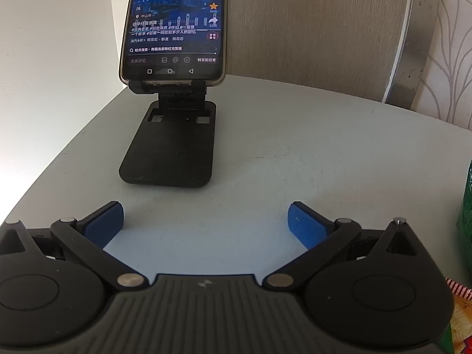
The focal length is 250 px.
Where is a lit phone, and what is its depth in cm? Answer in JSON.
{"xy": [176, 8], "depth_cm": 17.0}
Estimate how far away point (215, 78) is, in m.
0.170
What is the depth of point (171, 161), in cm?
18.3
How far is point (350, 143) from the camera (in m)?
0.213
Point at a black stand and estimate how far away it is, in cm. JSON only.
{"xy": [169, 150], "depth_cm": 19.4}
